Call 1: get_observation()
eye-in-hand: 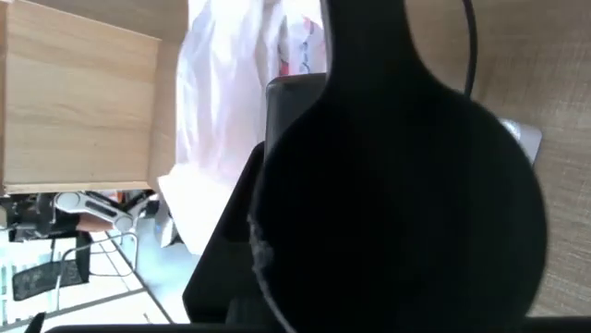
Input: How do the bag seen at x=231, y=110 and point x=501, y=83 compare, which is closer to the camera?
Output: Point x=501, y=83.
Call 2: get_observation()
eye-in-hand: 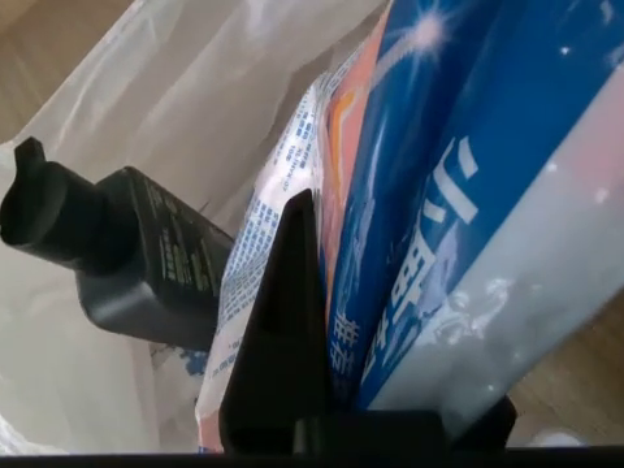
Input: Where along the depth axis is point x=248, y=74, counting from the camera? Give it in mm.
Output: That's 258 mm.
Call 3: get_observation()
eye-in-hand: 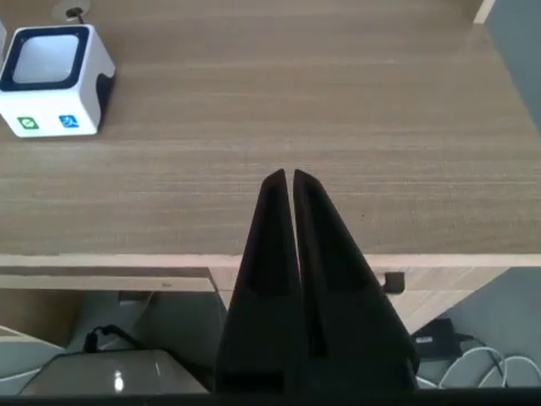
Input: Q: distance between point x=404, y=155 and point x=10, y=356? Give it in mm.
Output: Roughly 1016 mm in a straight line.
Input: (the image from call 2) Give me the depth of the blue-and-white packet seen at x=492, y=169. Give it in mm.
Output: Maybe 57 mm.
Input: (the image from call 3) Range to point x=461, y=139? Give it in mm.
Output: The depth is 433 mm.
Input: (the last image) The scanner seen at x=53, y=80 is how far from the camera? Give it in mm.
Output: Its depth is about 375 mm.
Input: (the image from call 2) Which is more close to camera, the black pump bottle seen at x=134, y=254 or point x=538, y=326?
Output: Point x=538, y=326.
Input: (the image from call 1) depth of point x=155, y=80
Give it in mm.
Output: Roughly 648 mm from the viewpoint.
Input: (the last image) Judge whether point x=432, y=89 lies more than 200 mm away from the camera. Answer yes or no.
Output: yes
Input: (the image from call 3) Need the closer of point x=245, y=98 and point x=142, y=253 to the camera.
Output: Point x=142, y=253 is closer.
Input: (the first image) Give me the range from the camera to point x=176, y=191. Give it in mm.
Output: Maybe 355 mm.
